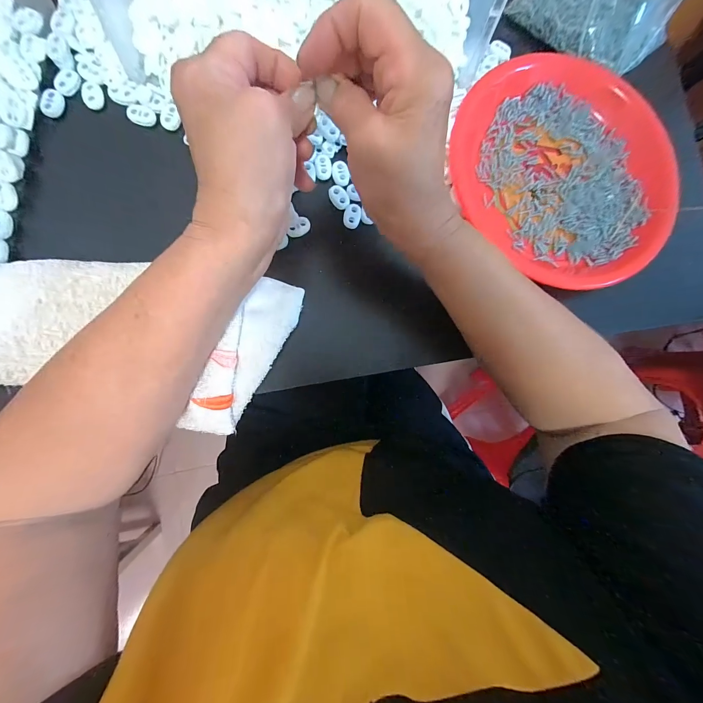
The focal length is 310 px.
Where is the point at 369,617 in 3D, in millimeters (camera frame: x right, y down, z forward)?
(10, 149, 174)

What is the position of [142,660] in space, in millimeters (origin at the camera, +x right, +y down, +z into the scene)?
(-104, 154, 154)

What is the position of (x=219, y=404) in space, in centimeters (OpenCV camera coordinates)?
(-10.1, 4.0, 23.6)

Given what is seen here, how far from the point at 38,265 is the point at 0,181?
0.094 meters

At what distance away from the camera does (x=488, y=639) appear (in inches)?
6.07

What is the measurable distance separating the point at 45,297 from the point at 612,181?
506 mm

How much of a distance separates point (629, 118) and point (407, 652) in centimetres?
49.2

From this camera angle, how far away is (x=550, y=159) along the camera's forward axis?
0.314 metres

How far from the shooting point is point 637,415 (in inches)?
8.83

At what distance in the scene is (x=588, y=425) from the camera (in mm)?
234

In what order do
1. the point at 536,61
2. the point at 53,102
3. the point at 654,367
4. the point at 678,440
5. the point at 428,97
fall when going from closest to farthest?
the point at 428,97 → the point at 678,440 → the point at 53,102 → the point at 536,61 → the point at 654,367

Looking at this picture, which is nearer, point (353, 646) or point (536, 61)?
point (353, 646)

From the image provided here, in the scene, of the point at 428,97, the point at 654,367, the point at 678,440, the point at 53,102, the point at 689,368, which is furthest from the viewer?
the point at 654,367

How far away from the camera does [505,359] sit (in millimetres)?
241

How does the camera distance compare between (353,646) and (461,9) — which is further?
(461,9)

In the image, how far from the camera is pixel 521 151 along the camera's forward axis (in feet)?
1.017

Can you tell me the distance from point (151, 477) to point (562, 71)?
3.846ft

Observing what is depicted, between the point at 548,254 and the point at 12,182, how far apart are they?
18.20 inches

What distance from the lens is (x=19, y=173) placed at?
0.801 ft

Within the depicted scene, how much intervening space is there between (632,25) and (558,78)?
7.4cm

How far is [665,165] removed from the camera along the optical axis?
30.9 cm

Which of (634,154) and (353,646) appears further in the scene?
(634,154)

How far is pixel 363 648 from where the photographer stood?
0.161 meters
